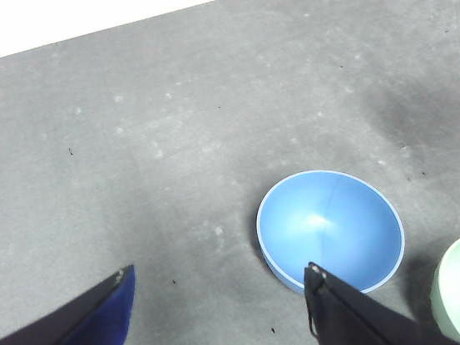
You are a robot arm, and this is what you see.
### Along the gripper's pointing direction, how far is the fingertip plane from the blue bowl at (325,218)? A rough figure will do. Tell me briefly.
31 cm or so.

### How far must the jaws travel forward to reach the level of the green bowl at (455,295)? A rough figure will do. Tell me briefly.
Approx. 24 cm.

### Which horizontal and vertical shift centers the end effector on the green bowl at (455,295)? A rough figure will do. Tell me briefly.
Roughly 26 cm right and 18 cm down.

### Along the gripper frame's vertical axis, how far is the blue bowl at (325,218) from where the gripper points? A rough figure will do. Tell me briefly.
Move the gripper 11 cm down.

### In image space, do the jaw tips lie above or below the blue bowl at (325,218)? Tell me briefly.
In the photo, the jaw tips are below the blue bowl at (325,218).

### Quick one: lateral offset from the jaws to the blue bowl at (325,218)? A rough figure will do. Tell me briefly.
Around 13 cm right.

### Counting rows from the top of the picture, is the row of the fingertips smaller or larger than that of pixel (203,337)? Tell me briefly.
The row number is smaller for the fingertips.

